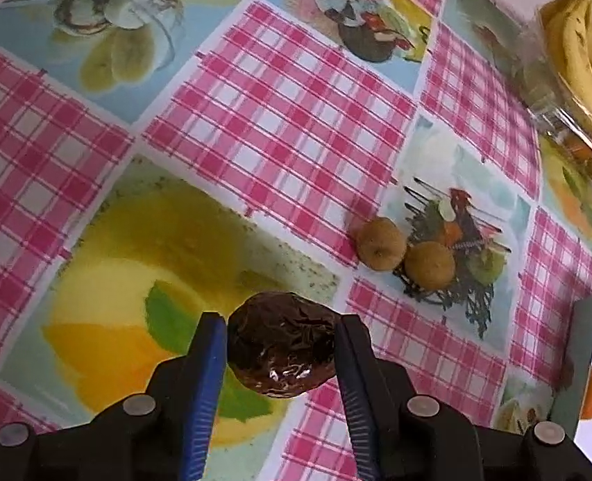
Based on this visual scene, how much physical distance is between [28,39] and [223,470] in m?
0.22

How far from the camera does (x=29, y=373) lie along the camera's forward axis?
13.7cm

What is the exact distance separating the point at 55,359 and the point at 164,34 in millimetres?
170

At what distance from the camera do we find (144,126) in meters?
0.18

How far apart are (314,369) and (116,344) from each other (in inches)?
3.35

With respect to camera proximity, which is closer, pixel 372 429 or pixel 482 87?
pixel 372 429

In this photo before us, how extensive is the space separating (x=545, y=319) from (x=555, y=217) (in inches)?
3.25

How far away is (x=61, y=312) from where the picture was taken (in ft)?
0.49

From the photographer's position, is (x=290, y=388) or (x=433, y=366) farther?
(x=433, y=366)

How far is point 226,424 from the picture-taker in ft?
0.54

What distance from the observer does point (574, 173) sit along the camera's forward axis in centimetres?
33.9

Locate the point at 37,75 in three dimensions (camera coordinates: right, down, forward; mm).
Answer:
(-124, -78, 167)

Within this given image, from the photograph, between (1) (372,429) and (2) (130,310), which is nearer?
(1) (372,429)

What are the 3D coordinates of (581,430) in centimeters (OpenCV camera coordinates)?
(22.3, 15.1, 25.3)

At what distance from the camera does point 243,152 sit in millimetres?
203

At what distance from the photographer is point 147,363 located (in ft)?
0.52

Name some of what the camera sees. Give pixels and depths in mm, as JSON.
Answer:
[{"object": "dark wrinkled passion fruit", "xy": [282, 352], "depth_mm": 113}]

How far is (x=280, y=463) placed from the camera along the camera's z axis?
0.17 m
